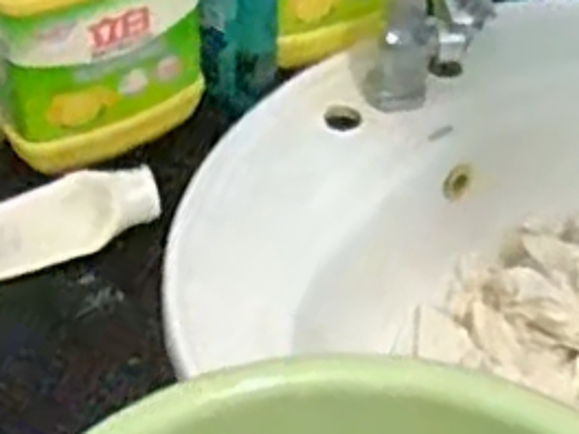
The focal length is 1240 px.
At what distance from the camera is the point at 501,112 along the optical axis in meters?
0.94

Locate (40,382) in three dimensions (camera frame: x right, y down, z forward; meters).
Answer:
(-0.159, 0.106, 0.788)

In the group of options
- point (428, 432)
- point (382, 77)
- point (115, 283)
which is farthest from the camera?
point (382, 77)

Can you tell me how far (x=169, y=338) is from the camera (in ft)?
2.52

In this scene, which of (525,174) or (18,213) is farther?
(525,174)

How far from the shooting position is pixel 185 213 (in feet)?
2.69

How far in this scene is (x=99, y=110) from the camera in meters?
0.84

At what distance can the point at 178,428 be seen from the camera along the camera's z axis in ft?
1.79

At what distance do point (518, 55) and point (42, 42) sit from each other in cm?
36.1

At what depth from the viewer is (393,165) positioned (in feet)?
2.86

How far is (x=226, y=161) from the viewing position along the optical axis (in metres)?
0.85

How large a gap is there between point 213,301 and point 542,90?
12.55 inches

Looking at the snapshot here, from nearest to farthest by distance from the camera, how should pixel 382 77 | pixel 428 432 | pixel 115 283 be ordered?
pixel 428 432, pixel 115 283, pixel 382 77

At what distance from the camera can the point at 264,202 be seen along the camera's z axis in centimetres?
83.6

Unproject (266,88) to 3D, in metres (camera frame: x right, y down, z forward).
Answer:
(-0.017, -0.095, 0.910)

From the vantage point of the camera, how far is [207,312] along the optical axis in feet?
2.55

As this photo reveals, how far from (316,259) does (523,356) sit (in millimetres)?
178

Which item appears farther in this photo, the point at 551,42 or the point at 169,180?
the point at 551,42

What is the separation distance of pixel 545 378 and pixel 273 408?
36.8 cm

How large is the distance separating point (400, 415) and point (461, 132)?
40.5 centimetres

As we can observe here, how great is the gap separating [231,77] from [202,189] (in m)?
0.11

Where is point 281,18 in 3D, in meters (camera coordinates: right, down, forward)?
(-0.006, -0.144, 0.895)
